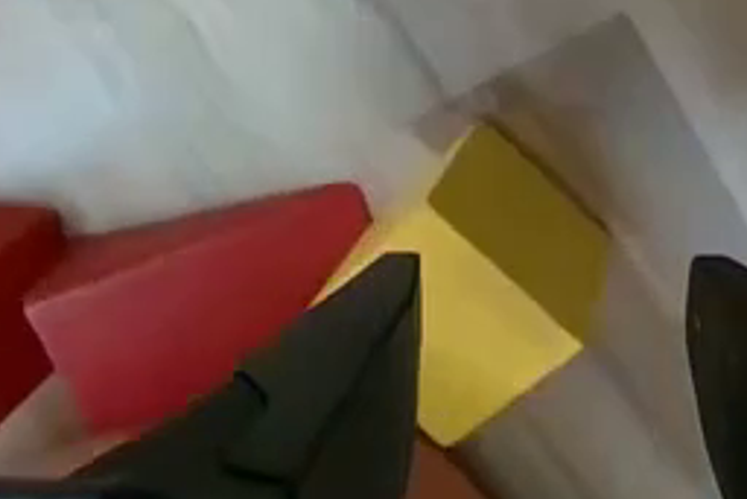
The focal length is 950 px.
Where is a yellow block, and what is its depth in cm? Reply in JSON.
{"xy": [482, 281], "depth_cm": 12.9}
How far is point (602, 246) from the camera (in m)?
0.151
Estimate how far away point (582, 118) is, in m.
0.150
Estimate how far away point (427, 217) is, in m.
0.127
